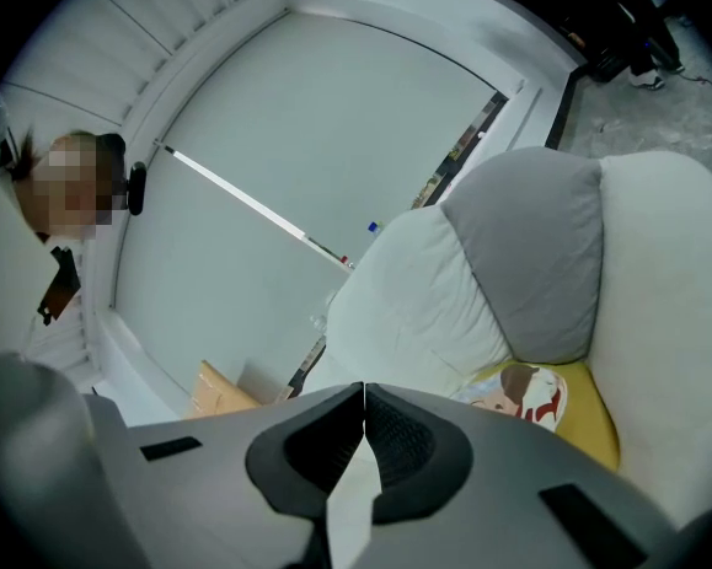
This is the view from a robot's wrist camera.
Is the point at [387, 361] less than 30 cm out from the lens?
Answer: no
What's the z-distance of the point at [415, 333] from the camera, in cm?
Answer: Depth: 41.0 cm.
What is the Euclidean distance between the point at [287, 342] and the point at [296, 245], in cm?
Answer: Just about 67.1 cm.
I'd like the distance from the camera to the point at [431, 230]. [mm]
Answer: Roughly 362 mm from the viewpoint.
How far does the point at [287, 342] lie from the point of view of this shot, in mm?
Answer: I'd say 1229 mm.
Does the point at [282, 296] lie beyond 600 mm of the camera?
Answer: yes
